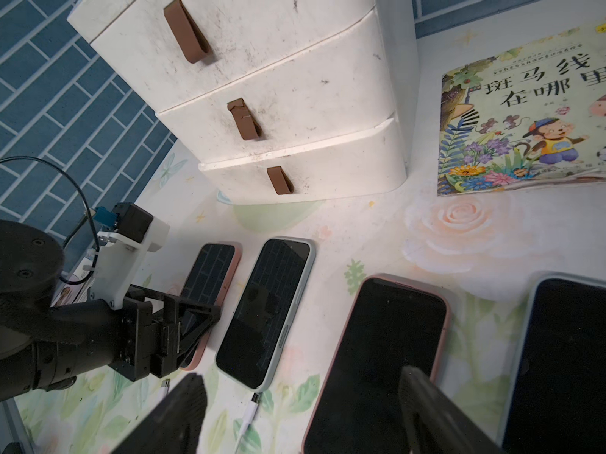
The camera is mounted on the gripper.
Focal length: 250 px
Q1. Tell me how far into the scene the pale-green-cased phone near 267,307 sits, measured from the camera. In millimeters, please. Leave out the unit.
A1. 273

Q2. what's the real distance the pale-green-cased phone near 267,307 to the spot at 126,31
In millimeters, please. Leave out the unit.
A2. 270

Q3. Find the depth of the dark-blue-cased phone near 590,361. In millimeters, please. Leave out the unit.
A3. 154

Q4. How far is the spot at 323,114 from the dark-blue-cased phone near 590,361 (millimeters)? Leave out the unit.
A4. 241

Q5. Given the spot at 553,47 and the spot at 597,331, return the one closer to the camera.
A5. spot at 597,331

